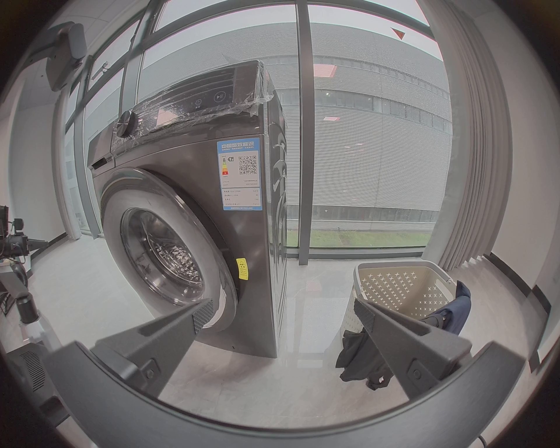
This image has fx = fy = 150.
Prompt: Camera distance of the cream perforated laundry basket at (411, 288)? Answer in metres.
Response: 0.49 metres.

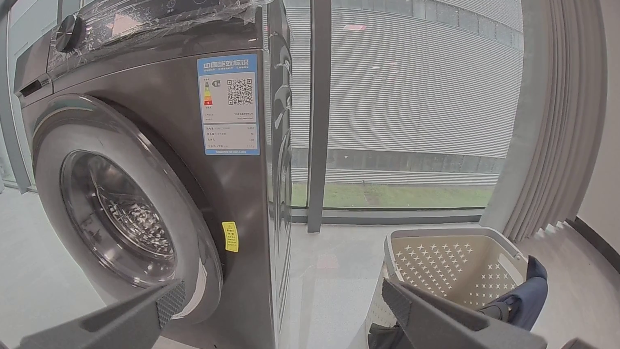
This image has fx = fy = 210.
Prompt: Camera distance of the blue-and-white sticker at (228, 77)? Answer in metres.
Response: 0.21 metres.

